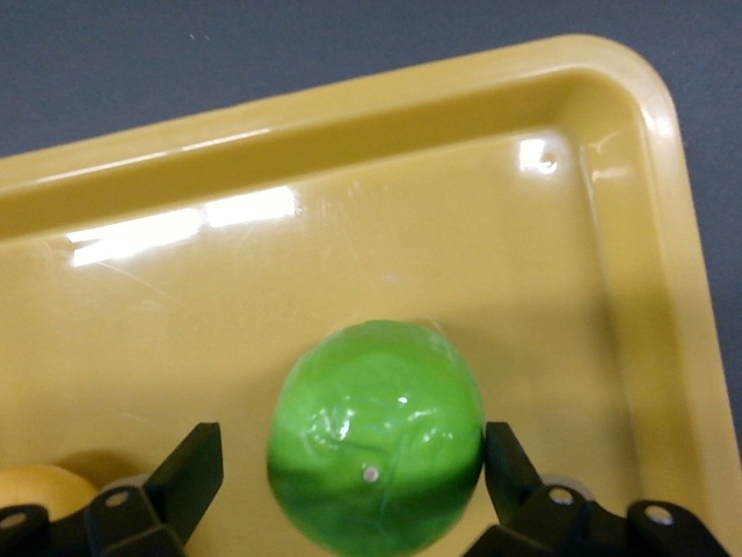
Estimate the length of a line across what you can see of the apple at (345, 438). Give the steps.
Real span ≈ 6.5 cm
Edges: (269, 438), (484, 438)
Span in the image = 484 - 269 = 215 px
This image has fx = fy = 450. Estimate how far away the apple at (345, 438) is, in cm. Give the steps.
Depth = focal length × real span / span in the image = 450 × 6.5 / 215 = 13.6 cm
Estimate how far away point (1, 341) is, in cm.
19.8
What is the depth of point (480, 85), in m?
0.158
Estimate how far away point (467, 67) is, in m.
0.157
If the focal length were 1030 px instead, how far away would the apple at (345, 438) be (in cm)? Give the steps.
Depth = focal length × real span / span in the image = 1030 × 6.5 / 215 = 31.1 cm
